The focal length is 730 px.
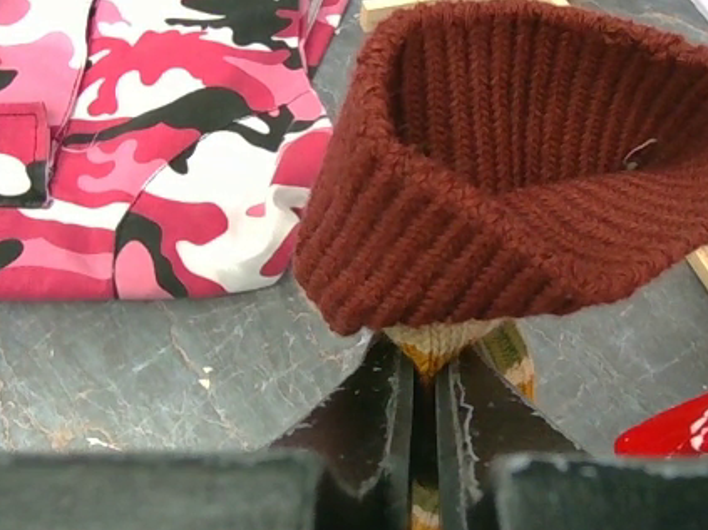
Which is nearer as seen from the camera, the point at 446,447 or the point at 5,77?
the point at 446,447

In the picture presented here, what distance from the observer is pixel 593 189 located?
0.303 feet

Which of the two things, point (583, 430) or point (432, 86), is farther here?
point (583, 430)

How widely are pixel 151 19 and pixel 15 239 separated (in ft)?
0.562

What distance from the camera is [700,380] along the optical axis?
42.3 centimetres

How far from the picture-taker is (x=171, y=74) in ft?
1.516

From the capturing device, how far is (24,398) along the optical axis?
0.395m

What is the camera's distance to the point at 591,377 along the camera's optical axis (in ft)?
1.381

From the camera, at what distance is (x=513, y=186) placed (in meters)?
0.107

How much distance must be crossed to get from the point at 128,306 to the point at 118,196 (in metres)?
0.062

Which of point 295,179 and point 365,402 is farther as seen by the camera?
point 295,179

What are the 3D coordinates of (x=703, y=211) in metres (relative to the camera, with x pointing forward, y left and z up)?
(0.084, -0.043, 0.007)

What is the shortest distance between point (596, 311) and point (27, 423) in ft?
1.068

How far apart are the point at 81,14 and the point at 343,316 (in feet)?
1.487

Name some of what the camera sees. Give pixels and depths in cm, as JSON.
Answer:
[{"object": "brown-cuffed sock", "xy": [536, 169], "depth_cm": 10.6}]

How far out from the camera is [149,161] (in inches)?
16.89

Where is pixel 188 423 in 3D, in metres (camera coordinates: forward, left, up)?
(0.393, 0.085, -0.083)

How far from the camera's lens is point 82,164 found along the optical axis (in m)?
0.430
